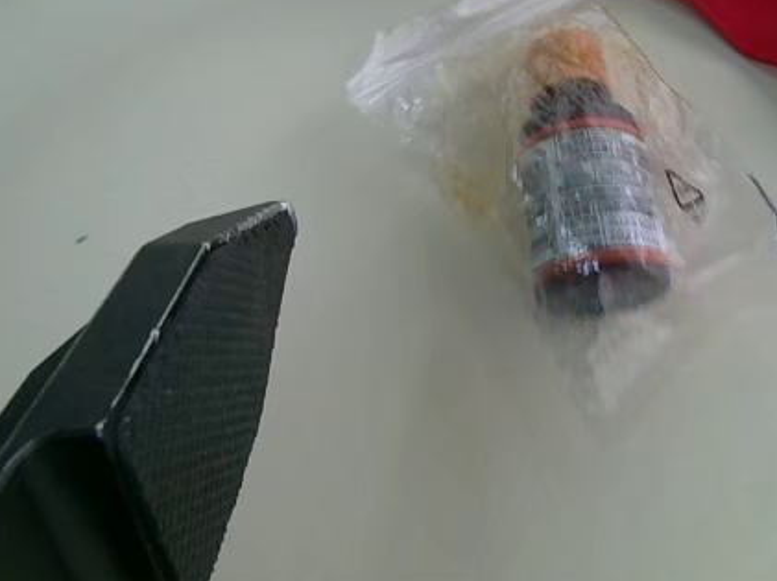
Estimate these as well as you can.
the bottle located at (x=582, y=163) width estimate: 1.1in.
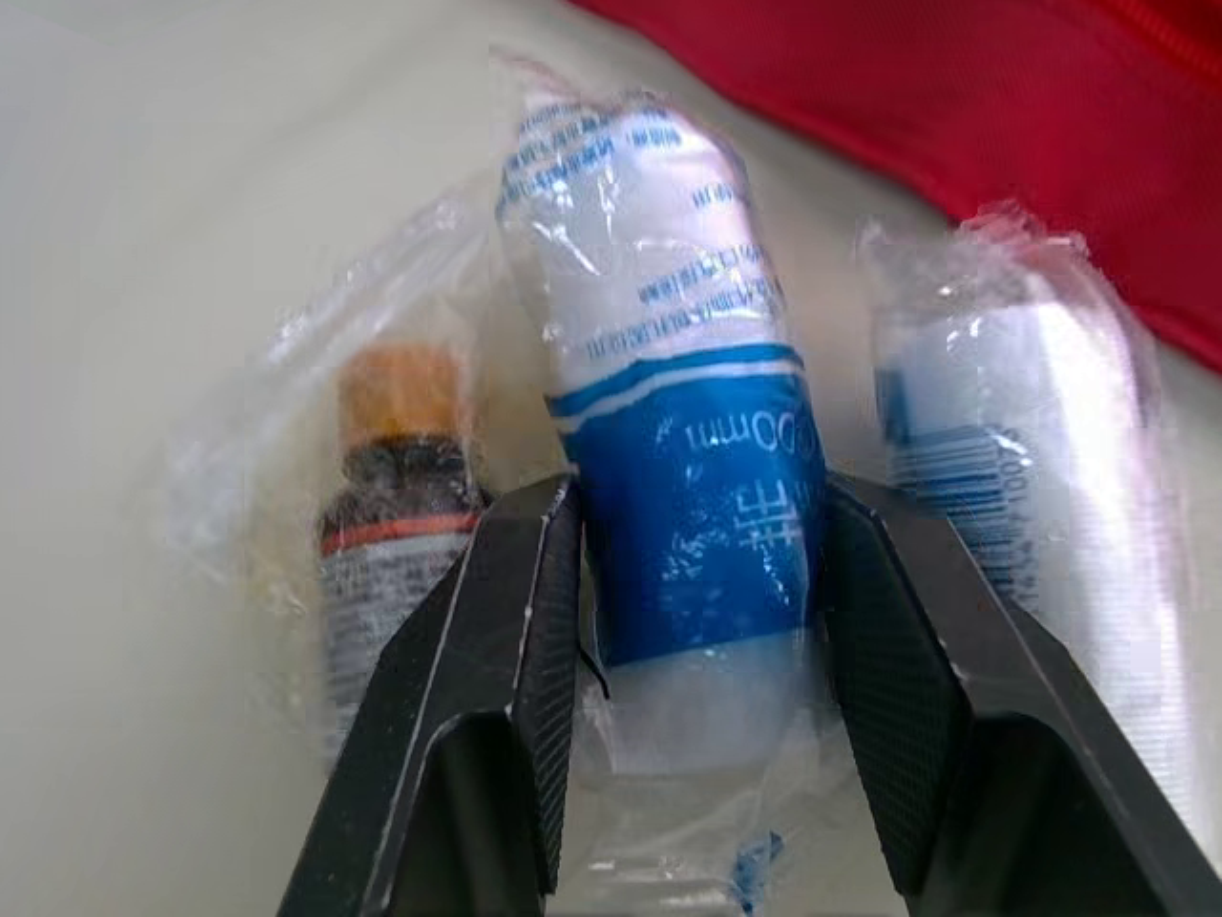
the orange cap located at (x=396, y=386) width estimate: 0.7in.
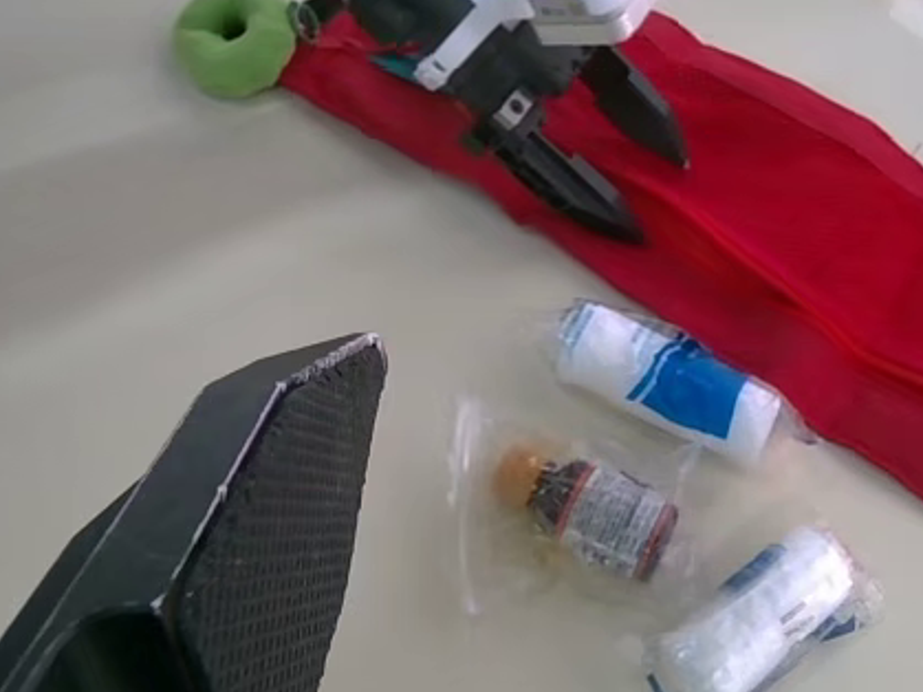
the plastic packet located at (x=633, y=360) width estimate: 1.4in.
